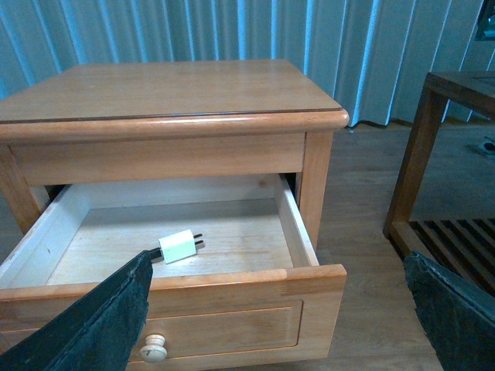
Would you say the charger at pixel (176, 246) is wider than 22 millimeters? -> yes
I'm trying to tell which is farther from the camera, the round pale knob at pixel (153, 350) or the dark wooden slatted table at pixel (418, 147). Reply in plain English. -> Given the round pale knob at pixel (153, 350) and the dark wooden slatted table at pixel (418, 147), the farther one from the lens is the dark wooden slatted table.
